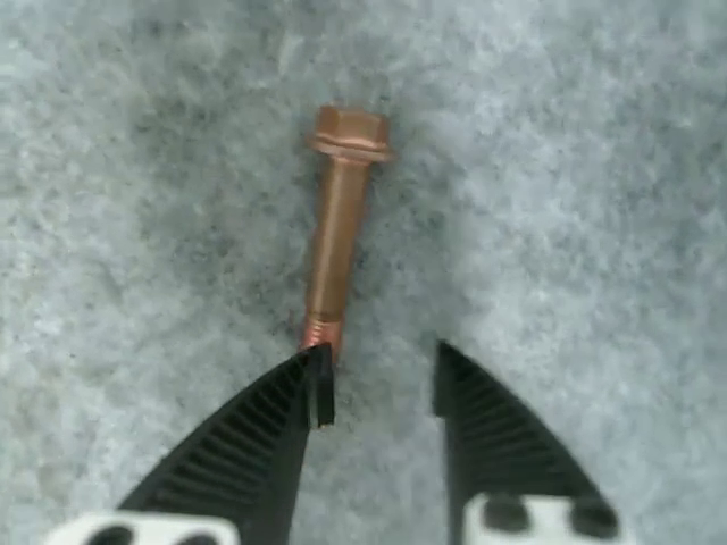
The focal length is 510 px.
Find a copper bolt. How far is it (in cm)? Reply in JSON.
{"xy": [349, 135], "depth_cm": 10.5}
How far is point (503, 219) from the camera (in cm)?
12.4
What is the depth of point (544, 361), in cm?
13.2
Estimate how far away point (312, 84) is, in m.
0.117
